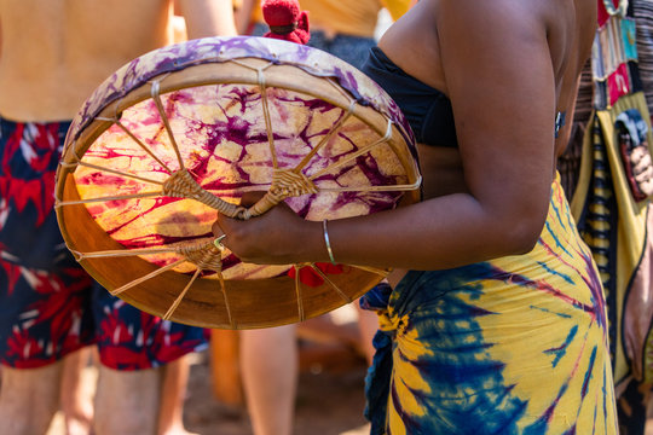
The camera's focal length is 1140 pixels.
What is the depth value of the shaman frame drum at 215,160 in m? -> 1.39 m.
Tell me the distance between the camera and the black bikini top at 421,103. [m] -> 1.29 m.
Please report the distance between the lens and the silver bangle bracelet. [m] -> 1.23 m.
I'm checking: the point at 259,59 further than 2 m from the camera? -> No.
